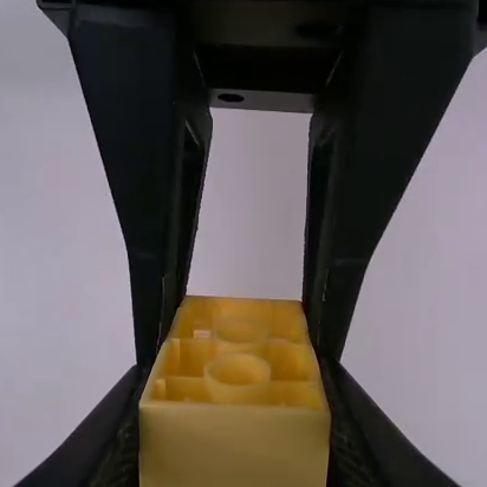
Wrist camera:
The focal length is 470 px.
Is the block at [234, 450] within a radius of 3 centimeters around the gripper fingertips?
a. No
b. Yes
b. Yes
